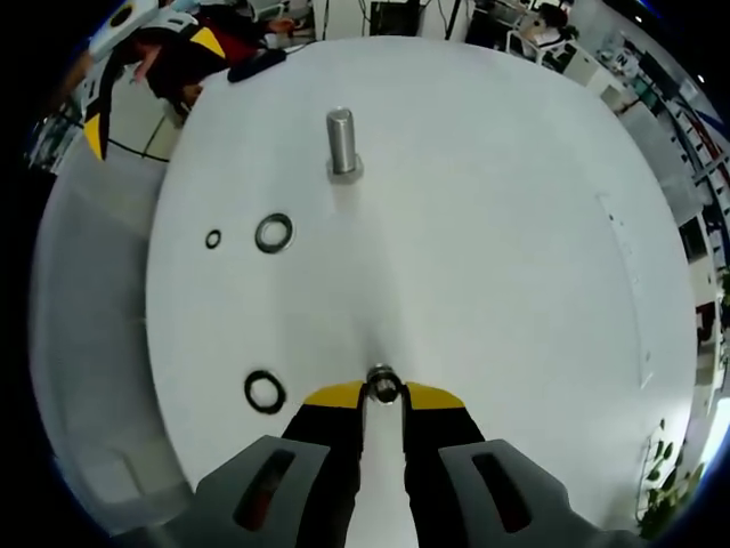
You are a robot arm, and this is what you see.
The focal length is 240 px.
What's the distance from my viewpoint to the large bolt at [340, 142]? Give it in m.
It's roughly 0.155 metres from the lens.
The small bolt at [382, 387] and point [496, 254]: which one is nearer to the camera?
The small bolt at [382, 387] is the nearer one.
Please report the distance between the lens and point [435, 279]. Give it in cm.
Its depth is about 17.8 centimetres.
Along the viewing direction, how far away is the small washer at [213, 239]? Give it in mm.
I'd estimate 181 millimetres.
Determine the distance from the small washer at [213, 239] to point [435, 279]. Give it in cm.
Roughly 19.2 centimetres in a straight line.
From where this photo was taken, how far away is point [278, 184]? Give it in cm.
Somewhere near 19.5 centimetres.
